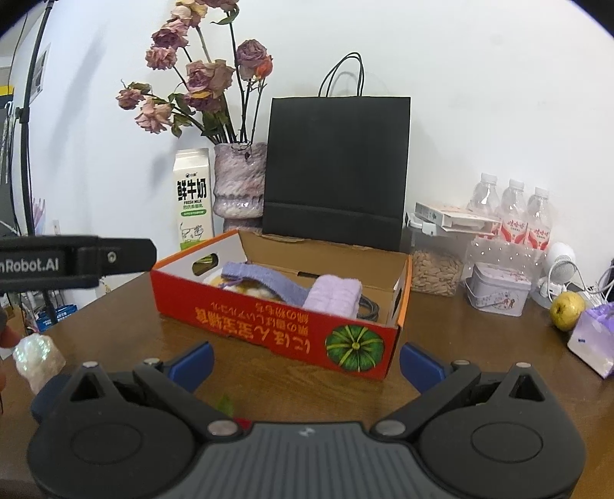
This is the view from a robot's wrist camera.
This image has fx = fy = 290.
(1) How much is the distance from the packed cardboard box seen at (276, 330) to the black bag seen at (336, 168)? Roughly is fine. Write numbers in words.
Solution: Twenty-nine centimetres
(2) Please tell me whether the black bag seen at (336, 168) or the packed cardboard box seen at (276, 330) is farther from the camera.
Solution: The black bag
(3) Give the depth of the point at (333, 289) relative to the camera. Roughly is fine. Write numbers in words.
Solution: Thirty-two centimetres
(4) What's the difference between how far the point at (139, 154) is and how far the point at (149, 57) is from the camera? Roughly is fine. Write numbers in words.
Solution: Thirty-four centimetres
(5) Determine whether the point at (220, 54) or the point at (552, 247) is closer to the camera.
Solution: The point at (552, 247)
